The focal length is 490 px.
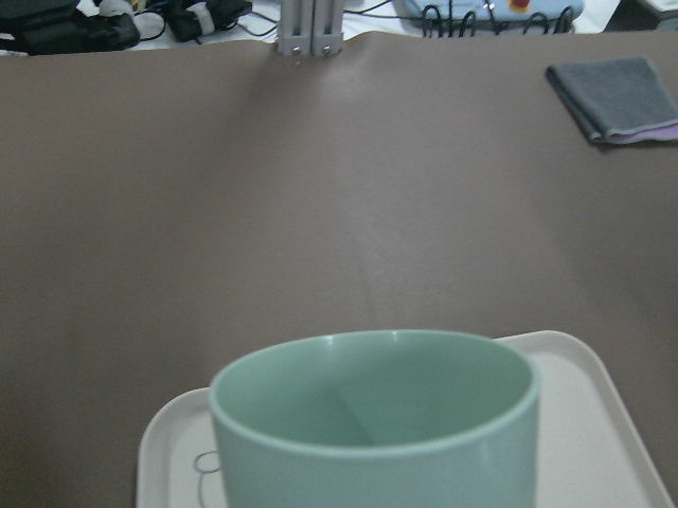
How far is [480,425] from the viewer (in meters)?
0.155

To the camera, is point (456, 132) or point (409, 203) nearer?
point (409, 203)

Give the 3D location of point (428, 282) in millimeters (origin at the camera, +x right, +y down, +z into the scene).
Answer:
(69, 20, 383)

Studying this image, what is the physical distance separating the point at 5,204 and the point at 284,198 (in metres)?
0.219

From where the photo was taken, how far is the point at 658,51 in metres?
0.607

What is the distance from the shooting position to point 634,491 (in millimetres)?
308

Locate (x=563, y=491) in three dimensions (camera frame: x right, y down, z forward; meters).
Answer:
(0.138, 0.145, 0.304)

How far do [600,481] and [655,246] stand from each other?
8.65 inches

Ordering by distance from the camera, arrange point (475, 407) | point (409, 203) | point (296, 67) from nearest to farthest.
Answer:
point (475, 407), point (409, 203), point (296, 67)

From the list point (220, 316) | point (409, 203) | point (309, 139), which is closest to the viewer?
point (220, 316)

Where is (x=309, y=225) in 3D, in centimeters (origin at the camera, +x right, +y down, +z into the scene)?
(-2.4, -2.5, 40.4)

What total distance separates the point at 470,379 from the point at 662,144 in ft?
1.517

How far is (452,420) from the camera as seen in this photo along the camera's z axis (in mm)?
173

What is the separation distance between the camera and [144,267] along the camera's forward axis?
0.367 metres

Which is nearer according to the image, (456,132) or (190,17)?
(456,132)

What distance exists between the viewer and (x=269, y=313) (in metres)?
0.355

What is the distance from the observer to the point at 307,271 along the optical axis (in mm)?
379

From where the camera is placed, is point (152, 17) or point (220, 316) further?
point (152, 17)

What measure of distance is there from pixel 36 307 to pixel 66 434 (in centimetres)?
9.6

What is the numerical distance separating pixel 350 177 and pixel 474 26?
42.5cm

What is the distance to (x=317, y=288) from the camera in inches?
14.60

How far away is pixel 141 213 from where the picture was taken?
0.395 meters

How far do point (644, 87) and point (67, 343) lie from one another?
0.608 meters
